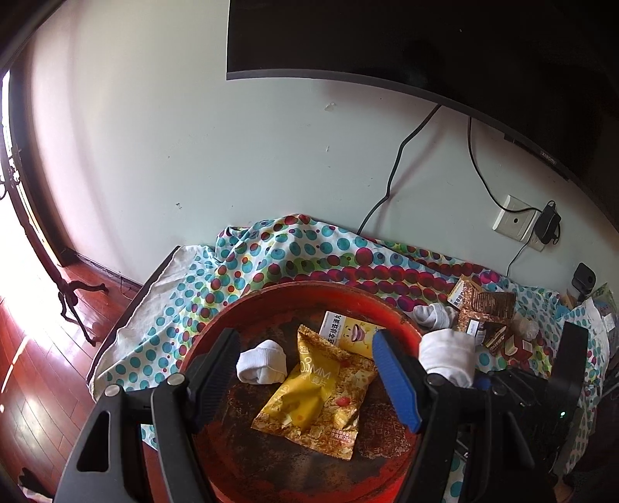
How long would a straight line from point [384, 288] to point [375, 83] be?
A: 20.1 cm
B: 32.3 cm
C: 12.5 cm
B

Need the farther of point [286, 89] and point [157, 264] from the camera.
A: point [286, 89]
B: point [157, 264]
B

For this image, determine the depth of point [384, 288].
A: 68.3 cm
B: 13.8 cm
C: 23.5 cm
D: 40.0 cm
D

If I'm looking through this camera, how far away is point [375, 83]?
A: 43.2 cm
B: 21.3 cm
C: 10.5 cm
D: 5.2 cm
B

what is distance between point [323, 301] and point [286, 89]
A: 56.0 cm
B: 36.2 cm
B

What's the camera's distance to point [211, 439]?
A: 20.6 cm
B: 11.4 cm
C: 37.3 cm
A

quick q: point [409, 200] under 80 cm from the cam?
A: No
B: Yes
B

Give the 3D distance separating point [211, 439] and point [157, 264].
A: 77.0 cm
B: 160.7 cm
A

